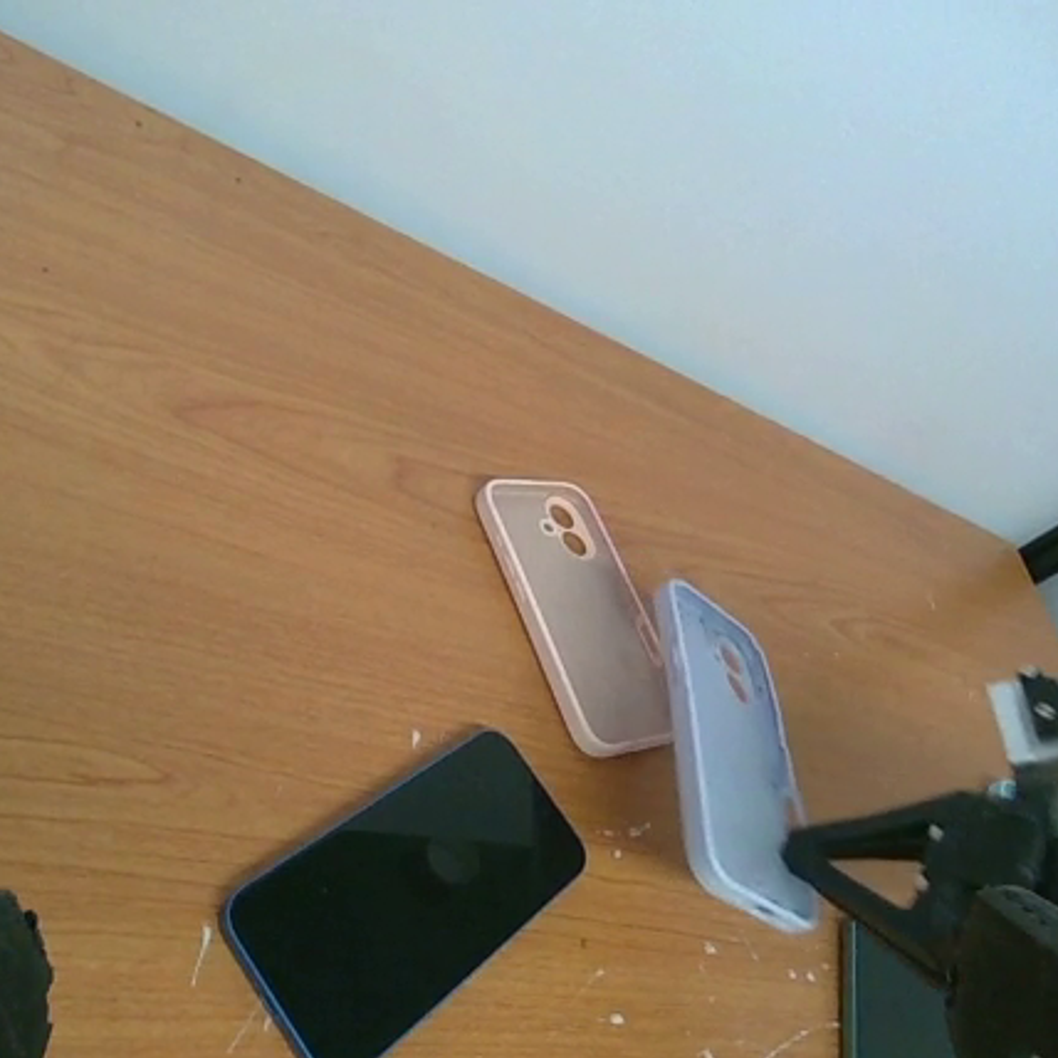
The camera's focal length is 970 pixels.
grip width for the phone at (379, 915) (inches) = 3
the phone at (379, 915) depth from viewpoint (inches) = 13
